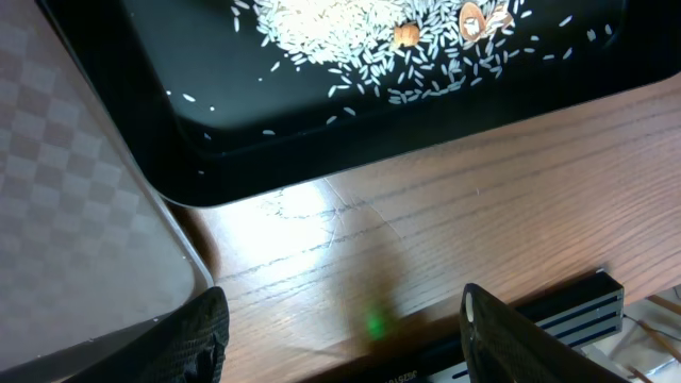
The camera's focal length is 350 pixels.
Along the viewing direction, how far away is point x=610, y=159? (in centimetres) ~24.0 centimetres
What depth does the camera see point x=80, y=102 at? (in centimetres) ~16.7 centimetres
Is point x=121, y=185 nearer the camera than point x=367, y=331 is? yep
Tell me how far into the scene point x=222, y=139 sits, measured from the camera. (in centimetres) ~18.7 centimetres
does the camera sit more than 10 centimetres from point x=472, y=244 yep
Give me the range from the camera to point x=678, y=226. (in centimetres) ~28.5 centimetres
